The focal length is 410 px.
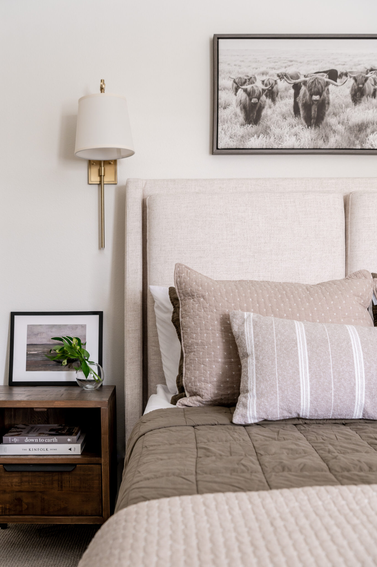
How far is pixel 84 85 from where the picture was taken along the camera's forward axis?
181 centimetres

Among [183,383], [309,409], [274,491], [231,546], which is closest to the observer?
[231,546]

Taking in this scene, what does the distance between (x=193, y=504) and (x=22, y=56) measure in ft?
6.30

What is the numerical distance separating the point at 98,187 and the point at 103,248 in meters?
0.27

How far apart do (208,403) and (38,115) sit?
144cm

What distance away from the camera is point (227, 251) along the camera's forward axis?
1636mm

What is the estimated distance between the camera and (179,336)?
140 cm

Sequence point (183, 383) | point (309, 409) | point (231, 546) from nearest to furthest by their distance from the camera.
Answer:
point (231, 546) → point (309, 409) → point (183, 383)

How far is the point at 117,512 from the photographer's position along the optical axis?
702mm

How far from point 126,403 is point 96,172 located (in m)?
1.00

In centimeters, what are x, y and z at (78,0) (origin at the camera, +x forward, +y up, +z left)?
(180, 123, 48)

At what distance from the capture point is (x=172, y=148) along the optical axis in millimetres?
1826

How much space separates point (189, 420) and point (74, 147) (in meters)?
1.32

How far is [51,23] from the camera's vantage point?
5.91ft

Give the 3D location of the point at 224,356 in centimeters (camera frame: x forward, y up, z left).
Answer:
(122, -22, -11)

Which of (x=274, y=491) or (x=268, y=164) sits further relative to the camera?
(x=268, y=164)

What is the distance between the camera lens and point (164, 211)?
64.9 inches

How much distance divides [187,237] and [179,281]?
0.37 m

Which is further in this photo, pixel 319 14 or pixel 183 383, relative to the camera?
pixel 319 14

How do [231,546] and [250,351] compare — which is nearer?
[231,546]

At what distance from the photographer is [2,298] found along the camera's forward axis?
1.83 m

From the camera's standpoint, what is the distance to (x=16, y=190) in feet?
5.97

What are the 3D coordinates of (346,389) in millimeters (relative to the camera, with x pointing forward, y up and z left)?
(1066, -275, -411)
